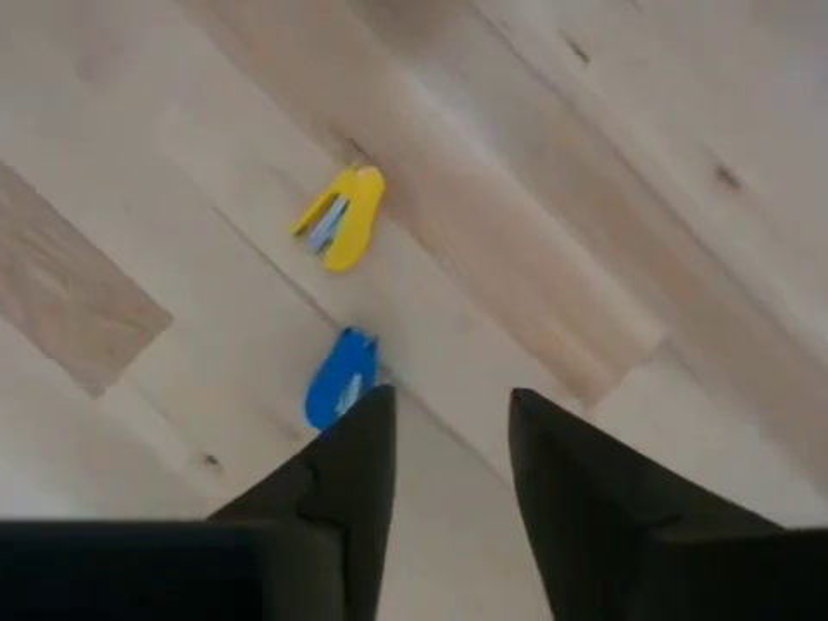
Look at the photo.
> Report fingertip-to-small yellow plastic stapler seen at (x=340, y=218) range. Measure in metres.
0.113
